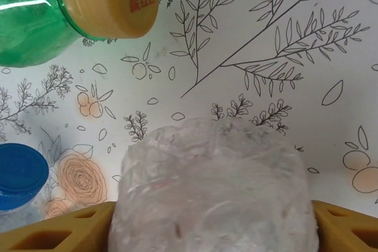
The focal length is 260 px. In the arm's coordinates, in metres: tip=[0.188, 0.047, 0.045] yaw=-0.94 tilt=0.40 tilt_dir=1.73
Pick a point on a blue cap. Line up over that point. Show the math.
Blue cap: pixel (19, 174)
Spot straight below the gripper: (236, 173)
Gap right in the picture ≈ -0.107 m
Gap up in the picture ≈ -0.004 m
Picture right, in the arm's axes = (cos(yaw), sin(yaw)) = (cos(-0.94), sin(-0.94)) = (0.590, -0.808)
Picture up, in the arm's axes = (-sin(yaw), cos(yaw)) = (0.808, 0.590)
Move = gap right · picture right + gap up · picture up = -0.107 · (0.590, -0.808) + (-0.004) · (0.808, 0.590) = (-0.066, 0.084) m
Goal = tip + move = (0.188, 0.047) + (-0.066, 0.084) = (0.122, 0.131) m
Distance to move = √((-0.066)² + 0.084²) = 0.107 m
Lined up to begin with (within 0.02 m)? 0.107 ≥ 0.02, so no
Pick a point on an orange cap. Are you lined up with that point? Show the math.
Orange cap: pixel (111, 0)
Spot straight below the gripper: (236, 173)
Gap right in the picture ≈ -0.027 m
Gap up in the picture ≈ 0.072 m
Picture right, in the arm's axes = (cos(yaw), sin(yaw)) = (cos(-0.94), sin(-0.94)) = (0.590, -0.808)
Picture up, in the arm's axes = (-sin(yaw), cos(yaw)) = (0.808, 0.590)
Move = gap right · picture right + gap up · picture up = -0.027 · (0.590, -0.808) + 0.072 · (0.808, 0.590) = (0.042, 0.064) m
Goal = tip + move = (0.188, 0.047) + (0.042, 0.064) = (0.230, 0.111) m
Distance to move = √(0.042² + 0.064²) = 0.077 m
Lined up (within 0.02 m)? 0.077 ≥ 0.02, so no
